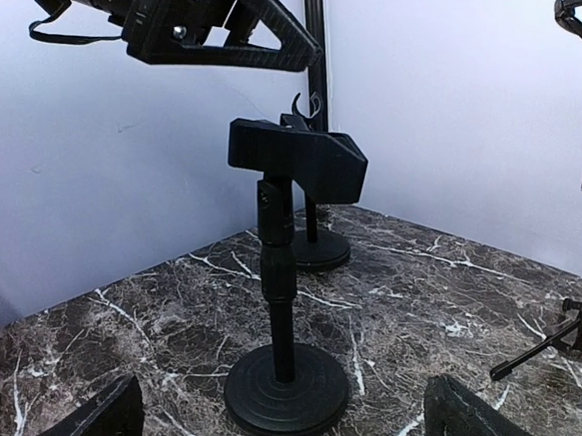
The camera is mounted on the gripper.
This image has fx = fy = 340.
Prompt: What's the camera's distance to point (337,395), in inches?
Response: ~10.0 in

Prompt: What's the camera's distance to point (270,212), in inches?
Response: ~8.1 in

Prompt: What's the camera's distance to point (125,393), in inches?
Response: ~3.2 in

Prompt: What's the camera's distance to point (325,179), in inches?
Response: ~7.0 in

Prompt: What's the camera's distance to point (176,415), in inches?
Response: ~9.8 in

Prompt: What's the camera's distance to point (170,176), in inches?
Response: ~21.1 in

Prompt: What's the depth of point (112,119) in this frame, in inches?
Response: ~17.6 in

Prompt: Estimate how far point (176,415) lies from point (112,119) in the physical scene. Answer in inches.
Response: ~16.1 in

